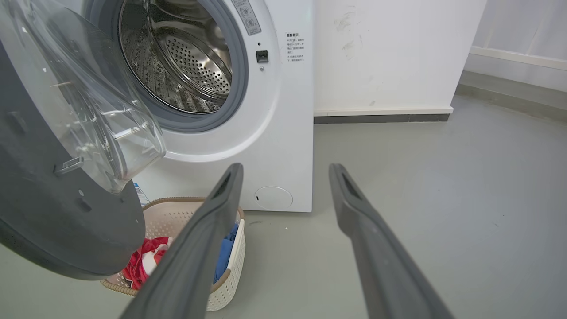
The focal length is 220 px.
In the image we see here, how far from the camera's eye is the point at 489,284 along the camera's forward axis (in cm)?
50.1

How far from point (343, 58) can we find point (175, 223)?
0.906 meters

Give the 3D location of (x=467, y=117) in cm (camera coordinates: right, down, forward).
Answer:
(95.0, -20.4, 108.5)

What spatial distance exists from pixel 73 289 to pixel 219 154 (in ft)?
1.785

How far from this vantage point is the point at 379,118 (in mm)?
1088

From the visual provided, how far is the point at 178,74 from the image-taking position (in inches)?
32.92

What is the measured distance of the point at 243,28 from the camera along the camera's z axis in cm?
39.2

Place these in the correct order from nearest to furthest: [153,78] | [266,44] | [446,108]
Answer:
[266,44]
[153,78]
[446,108]

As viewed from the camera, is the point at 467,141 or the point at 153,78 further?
the point at 467,141

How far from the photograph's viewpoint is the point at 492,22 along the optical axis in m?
1.177

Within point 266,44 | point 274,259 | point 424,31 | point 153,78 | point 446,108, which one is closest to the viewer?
point 266,44

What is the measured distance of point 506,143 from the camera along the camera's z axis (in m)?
0.896

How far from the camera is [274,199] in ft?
2.120

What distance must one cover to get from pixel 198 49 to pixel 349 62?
62.2cm

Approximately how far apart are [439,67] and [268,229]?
3.232 feet

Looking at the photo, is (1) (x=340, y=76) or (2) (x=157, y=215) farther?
(1) (x=340, y=76)

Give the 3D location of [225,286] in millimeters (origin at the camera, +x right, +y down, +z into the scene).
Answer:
(-112, 260, 436)

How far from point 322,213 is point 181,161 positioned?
1.474ft

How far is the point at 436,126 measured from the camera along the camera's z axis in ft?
3.409

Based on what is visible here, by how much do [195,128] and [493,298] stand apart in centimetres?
81.2

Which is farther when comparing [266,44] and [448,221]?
[448,221]

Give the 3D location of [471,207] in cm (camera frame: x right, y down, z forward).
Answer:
(60.4, 15.9, 67.2)

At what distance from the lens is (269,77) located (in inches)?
17.33
